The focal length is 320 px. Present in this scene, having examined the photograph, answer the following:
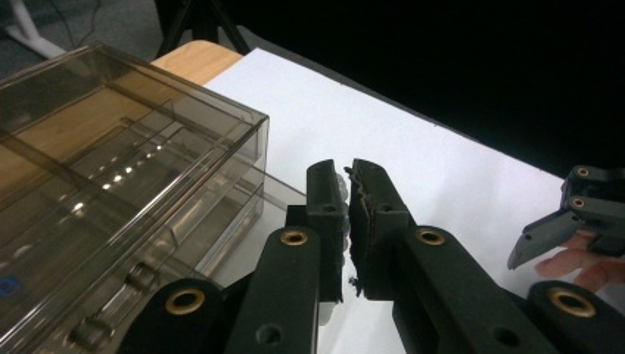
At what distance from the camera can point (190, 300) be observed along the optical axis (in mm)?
60

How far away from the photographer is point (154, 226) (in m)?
0.136

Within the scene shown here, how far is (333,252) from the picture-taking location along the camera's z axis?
0.081m

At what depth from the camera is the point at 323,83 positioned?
39.8 cm

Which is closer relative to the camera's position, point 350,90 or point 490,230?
point 490,230

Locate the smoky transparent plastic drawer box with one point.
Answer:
[109, 170]

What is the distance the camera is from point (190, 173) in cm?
15.4

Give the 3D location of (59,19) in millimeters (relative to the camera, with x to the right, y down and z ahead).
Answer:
(-1245, -775, 1563)

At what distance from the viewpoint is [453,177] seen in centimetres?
33.0

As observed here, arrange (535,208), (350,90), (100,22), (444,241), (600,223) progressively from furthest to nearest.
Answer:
(100,22) → (350,90) → (535,208) → (600,223) → (444,241)

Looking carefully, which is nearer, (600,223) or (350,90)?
(600,223)

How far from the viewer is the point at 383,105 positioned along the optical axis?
390 millimetres

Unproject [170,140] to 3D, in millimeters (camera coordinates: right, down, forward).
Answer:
(-95, -24, 213)

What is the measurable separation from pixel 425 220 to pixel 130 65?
0.260m

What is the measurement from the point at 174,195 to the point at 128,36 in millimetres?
1820

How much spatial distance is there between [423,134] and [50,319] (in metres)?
0.351

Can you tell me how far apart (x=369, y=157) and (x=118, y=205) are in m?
0.235

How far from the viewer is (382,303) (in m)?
0.234
